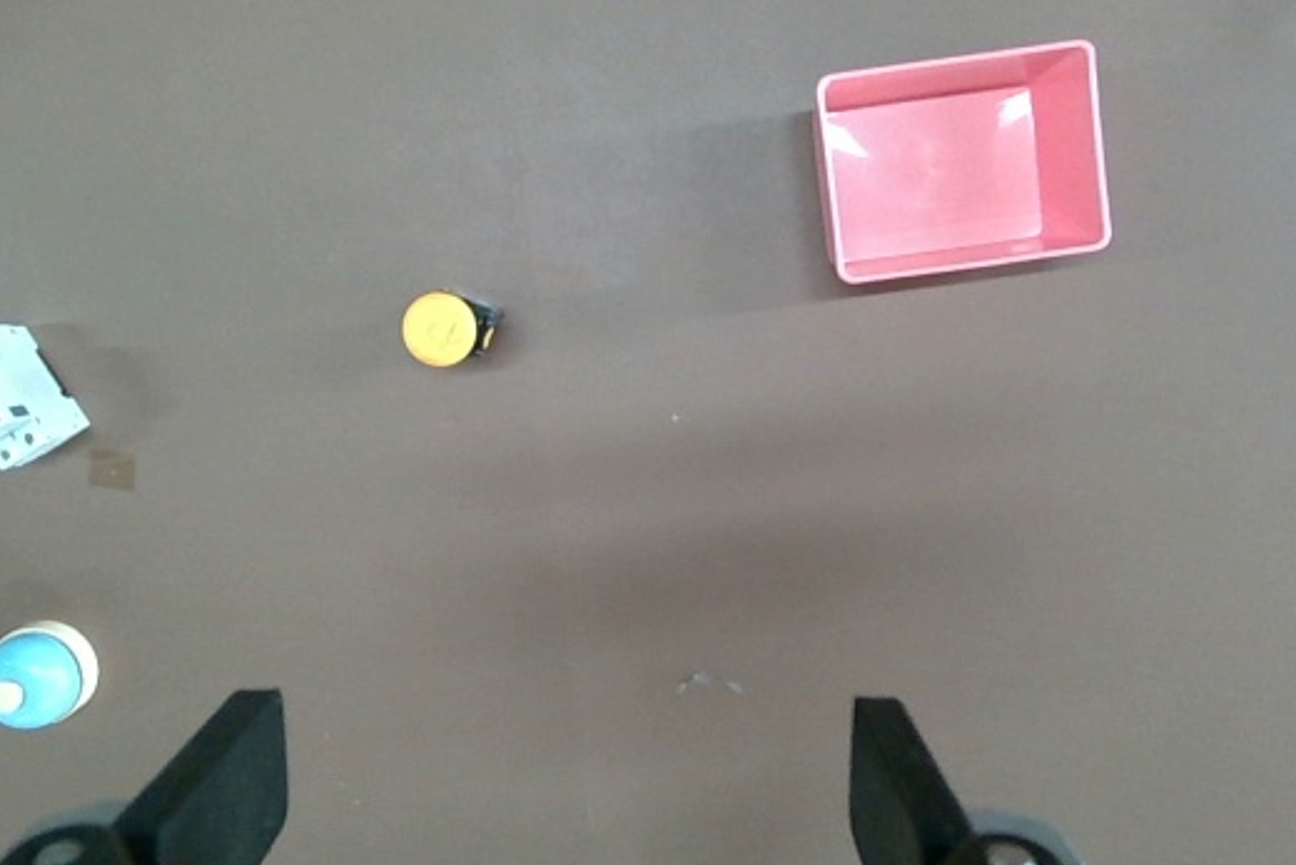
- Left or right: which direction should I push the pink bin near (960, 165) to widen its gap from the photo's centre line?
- Right
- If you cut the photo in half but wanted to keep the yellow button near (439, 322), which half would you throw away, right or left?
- Right
